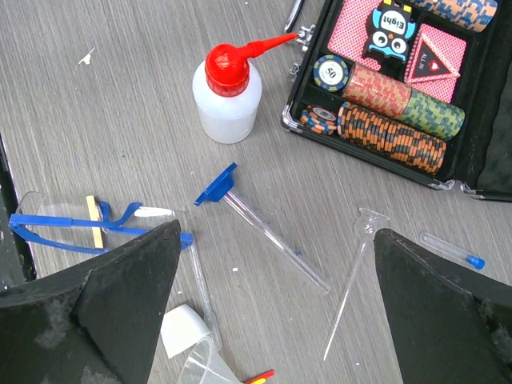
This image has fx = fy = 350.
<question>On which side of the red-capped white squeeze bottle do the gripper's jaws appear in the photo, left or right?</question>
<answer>Right.</answer>
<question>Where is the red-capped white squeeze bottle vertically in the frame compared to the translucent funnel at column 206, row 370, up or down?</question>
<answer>Up.</answer>
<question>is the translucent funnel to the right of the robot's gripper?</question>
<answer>No.</answer>
